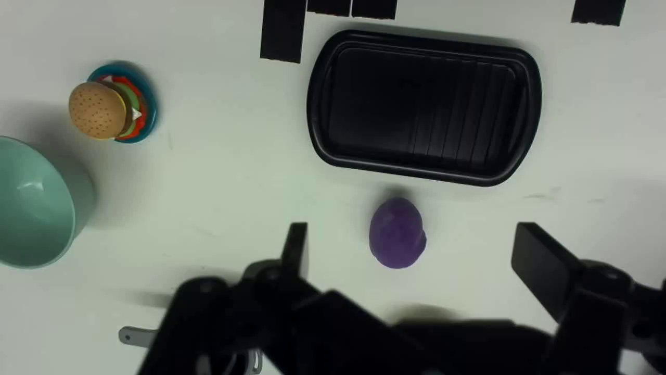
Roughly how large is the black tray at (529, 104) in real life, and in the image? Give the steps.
True size: about 26.4 cm
Opposite edges: (307, 95), (538, 121)
Apparent size = sqrt((538 - 307)^2 + (121 - 95)^2) = 232 px
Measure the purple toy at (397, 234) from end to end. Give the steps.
True size: about 8.5 cm
Opposite edges: (397, 198), (397, 268)
Apparent size = 268 - 198 = 70 px
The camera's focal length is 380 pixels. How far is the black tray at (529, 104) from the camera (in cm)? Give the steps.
Depth = focal length * true size / apparent size = 380 * 26.4 / 232 = 43.2 cm
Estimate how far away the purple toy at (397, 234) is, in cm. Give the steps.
Depth = focal length * true size / apparent size = 380 * 8.5 / 70 = 46.1 cm
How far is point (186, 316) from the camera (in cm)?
9.6
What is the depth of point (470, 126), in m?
0.452
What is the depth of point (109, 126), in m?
0.459
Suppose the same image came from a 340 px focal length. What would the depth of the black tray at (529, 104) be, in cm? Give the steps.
Depth = focal length * true size / apparent size = 340 * 26.4 / 232 = 38.7 cm
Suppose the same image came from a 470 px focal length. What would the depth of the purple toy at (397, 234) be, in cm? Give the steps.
Depth = focal length * true size / apparent size = 470 * 8.5 / 70 = 57.1 cm
